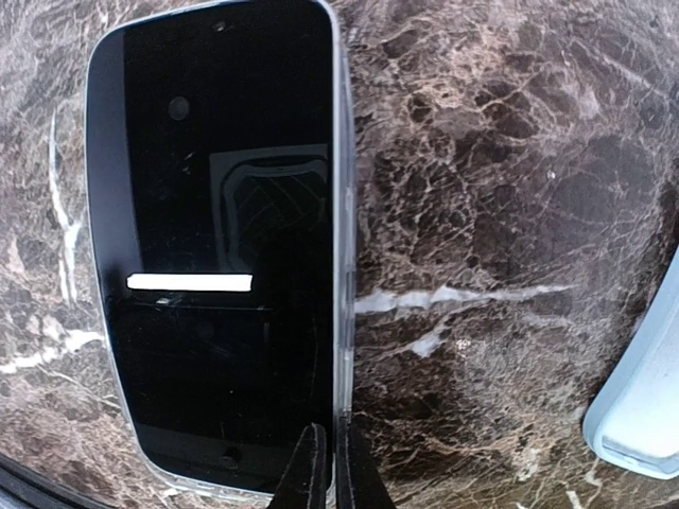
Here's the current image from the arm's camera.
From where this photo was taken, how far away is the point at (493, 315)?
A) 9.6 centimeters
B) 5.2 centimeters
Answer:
A
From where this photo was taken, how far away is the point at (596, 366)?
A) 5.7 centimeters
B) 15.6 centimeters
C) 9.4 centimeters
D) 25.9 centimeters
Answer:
C
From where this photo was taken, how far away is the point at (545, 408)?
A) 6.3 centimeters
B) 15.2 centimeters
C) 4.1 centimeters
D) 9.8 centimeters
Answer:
D
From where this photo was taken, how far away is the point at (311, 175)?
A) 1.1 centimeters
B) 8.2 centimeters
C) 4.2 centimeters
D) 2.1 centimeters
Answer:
B
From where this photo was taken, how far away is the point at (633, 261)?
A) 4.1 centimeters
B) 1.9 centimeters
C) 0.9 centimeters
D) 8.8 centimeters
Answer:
D
